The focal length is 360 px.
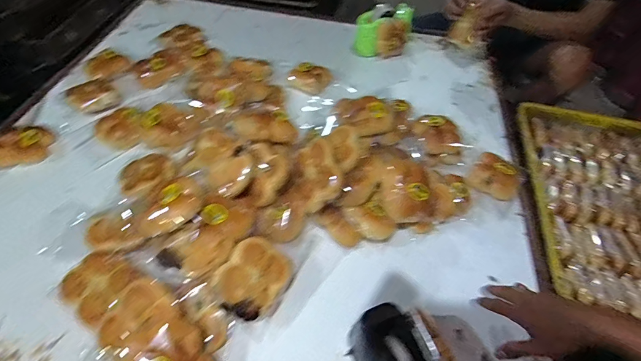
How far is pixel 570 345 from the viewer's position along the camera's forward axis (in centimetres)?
46.3

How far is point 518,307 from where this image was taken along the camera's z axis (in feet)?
1.70

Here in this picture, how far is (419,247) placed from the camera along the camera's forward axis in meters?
0.70

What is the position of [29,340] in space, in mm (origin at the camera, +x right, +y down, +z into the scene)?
(-461, 253, 569)

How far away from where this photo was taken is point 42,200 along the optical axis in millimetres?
722

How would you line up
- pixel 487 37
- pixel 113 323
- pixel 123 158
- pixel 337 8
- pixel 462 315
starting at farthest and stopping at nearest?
pixel 337 8 → pixel 487 37 → pixel 123 158 → pixel 462 315 → pixel 113 323

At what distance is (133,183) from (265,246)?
310 mm

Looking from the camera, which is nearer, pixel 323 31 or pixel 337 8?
pixel 323 31

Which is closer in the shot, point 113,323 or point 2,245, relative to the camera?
point 113,323

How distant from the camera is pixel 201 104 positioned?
2.686ft

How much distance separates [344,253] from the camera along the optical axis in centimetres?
68.5

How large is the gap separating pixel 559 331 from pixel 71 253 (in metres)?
0.80

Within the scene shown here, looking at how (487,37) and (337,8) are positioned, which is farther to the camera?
(337,8)

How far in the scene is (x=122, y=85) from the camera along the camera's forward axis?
0.94 metres

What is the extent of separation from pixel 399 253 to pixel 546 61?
899 mm

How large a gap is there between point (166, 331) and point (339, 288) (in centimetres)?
29.1

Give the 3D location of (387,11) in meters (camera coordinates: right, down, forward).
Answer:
(0.203, -0.509, 1.086)

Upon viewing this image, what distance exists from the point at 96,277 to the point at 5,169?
38.6 cm

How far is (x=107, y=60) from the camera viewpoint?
0.98 metres

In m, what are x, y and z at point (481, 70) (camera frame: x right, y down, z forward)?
(0.500, -0.340, 1.115)

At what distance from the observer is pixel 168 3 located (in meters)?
1.22

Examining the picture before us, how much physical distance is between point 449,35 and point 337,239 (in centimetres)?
81.9

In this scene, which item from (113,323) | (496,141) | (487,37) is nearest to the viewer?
(113,323)
